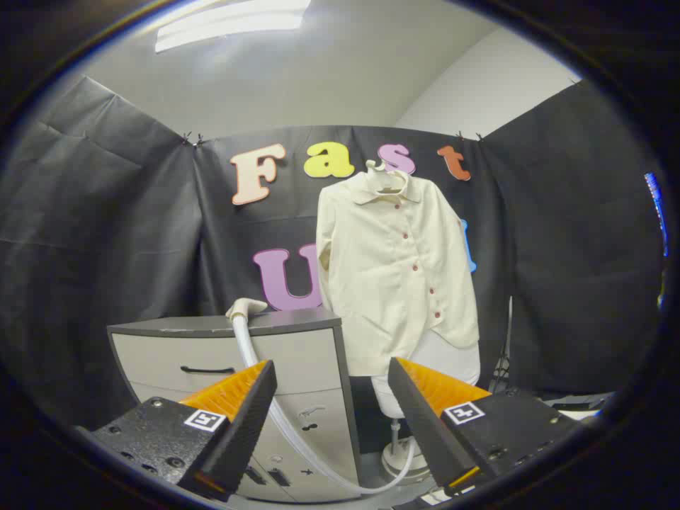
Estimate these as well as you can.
Estimate the distance between the camera and the cream button-up shirt near (397, 269). Report lengths in millimeters. Roughly is fine. Number only.
Answer: 552
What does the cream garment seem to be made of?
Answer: Woven fabric
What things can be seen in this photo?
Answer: There is a button-up shirt on a stand, a drawer cabinet, a pale hose, colourful letters, dark curtains, a ceiling light and a gripper.
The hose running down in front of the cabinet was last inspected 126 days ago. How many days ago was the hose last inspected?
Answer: The hose was last inspected 126 days ago.
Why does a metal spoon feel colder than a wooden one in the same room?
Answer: Metal conducts heat away from your hand faster than wood does.
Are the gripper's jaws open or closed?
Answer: Open
